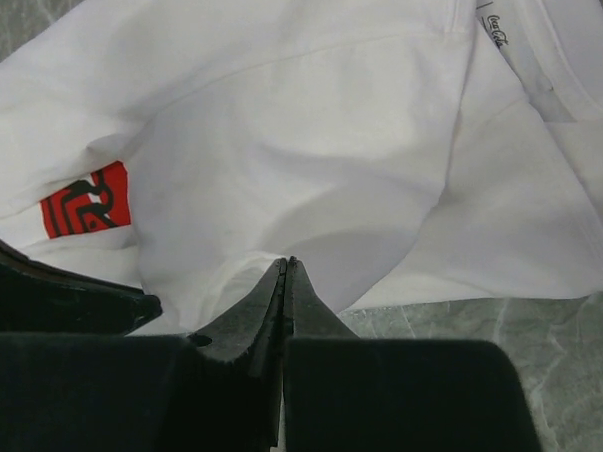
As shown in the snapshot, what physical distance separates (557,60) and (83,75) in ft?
1.052

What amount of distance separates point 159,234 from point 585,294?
25.7cm

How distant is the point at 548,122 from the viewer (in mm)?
184

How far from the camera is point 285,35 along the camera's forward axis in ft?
0.758

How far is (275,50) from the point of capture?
235 millimetres

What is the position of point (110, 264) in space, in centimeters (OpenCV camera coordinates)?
(-16.2, 3.3, 33.3)

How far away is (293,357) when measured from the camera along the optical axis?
0.109ft

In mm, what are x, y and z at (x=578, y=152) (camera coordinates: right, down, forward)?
(129, -34, 181)

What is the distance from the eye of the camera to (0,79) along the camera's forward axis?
1.157 ft

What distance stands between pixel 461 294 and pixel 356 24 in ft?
0.521

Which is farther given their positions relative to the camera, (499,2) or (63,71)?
(63,71)

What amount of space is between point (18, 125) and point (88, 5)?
0.138 m

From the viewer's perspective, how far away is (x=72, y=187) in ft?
1.103

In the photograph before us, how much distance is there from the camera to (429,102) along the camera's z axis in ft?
0.672

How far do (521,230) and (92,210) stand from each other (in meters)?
0.316

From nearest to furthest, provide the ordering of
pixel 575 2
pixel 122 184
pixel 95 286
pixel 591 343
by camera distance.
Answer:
pixel 575 2 < pixel 591 343 < pixel 95 286 < pixel 122 184

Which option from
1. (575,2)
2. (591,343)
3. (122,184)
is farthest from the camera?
(122,184)

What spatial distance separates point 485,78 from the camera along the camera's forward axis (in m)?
0.192

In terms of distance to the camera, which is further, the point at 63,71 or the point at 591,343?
the point at 63,71

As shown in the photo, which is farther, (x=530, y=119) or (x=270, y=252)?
(x=270, y=252)

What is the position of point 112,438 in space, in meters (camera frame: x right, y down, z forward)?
(-0.014, 0.016, 0.029)

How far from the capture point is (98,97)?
0.998 ft

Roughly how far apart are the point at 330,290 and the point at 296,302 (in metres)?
0.131
